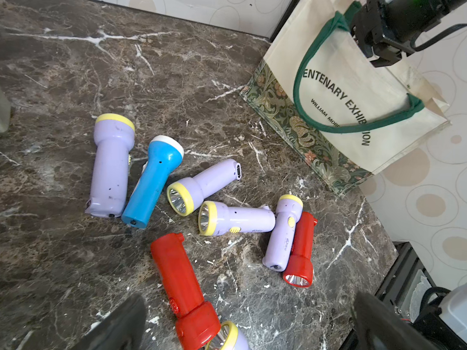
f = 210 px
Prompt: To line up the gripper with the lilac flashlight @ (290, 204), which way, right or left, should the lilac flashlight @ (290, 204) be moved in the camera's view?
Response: left

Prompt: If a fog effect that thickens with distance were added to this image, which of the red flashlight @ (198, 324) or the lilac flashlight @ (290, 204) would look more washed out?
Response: the lilac flashlight

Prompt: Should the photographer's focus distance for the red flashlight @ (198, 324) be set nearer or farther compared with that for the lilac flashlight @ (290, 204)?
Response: nearer

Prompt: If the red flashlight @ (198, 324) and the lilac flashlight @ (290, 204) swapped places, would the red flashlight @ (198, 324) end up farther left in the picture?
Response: no

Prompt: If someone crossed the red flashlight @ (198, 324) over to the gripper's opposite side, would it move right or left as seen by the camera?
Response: right

